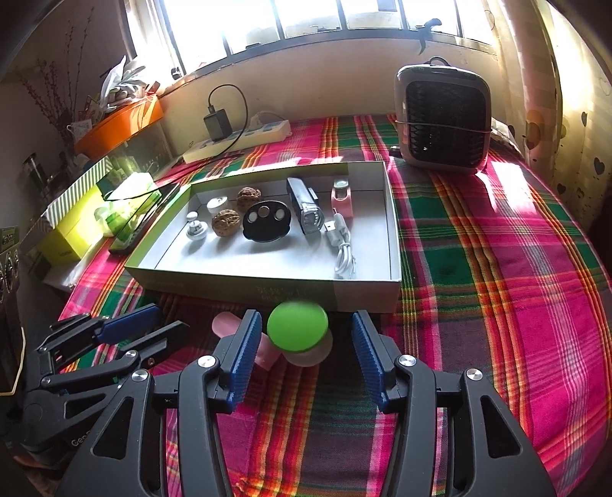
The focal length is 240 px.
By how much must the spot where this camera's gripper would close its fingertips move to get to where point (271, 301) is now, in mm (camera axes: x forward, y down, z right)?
(30, -5, -24)

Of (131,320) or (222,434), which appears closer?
(222,434)

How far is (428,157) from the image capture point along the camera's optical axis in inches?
9.23

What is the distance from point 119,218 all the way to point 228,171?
0.220 meters

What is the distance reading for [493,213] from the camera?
0.185 m

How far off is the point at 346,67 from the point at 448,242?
463mm

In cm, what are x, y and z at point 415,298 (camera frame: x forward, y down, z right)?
(14.8, 2.9, 7.7)

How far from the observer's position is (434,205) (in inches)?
8.26

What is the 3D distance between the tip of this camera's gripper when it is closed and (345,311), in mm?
36

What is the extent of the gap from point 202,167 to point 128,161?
0.769ft

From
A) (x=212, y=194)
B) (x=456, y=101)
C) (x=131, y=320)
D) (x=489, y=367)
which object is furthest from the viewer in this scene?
(x=212, y=194)

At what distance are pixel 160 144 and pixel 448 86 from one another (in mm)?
679

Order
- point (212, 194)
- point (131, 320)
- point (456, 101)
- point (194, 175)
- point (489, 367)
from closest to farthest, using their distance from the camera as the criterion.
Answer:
point (489, 367) → point (131, 320) → point (456, 101) → point (212, 194) → point (194, 175)

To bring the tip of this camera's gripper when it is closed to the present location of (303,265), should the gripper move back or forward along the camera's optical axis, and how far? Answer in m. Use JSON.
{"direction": "forward", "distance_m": 0.060}

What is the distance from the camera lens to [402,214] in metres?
0.209

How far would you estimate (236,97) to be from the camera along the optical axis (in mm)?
472

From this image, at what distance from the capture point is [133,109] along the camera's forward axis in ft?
1.193

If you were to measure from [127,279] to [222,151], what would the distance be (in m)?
0.339

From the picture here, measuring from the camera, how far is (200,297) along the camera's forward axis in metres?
0.182

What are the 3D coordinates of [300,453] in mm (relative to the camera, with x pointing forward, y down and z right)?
(96, 109, -2)

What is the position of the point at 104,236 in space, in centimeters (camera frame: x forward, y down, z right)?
(35.0, -4.0, -40.7)

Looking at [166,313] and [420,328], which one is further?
[166,313]

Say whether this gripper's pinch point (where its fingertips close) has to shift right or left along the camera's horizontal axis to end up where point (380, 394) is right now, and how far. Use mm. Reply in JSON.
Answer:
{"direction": "right", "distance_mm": 25}

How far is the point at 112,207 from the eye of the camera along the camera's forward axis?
314 mm

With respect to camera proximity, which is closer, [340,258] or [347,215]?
[340,258]

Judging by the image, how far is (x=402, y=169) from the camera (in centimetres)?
26.5

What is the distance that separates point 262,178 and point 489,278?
0.247 m
